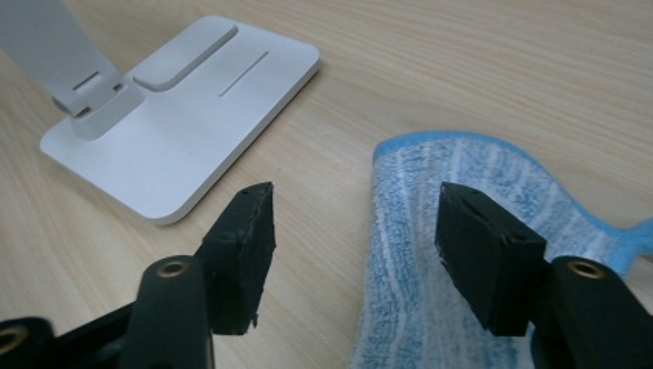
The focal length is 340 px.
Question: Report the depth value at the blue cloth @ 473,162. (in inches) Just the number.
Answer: 5.2

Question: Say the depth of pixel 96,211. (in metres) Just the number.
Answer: 0.199

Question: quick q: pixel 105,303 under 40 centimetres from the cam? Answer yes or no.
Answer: yes

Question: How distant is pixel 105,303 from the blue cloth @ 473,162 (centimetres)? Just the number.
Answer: 18.4

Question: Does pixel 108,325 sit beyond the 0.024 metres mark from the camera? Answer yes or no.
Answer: yes

